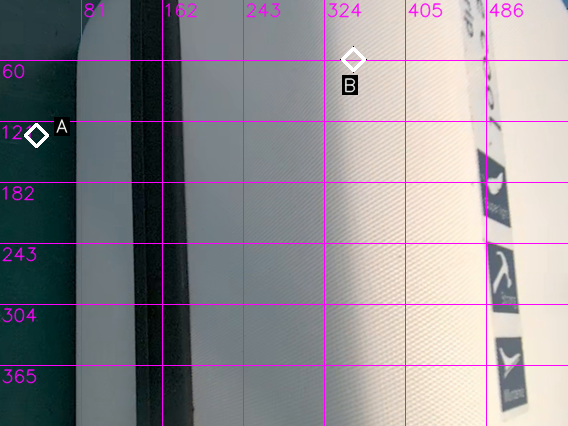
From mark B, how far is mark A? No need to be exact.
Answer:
20 cm
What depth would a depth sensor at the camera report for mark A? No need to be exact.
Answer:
26 cm
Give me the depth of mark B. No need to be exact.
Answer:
14 cm
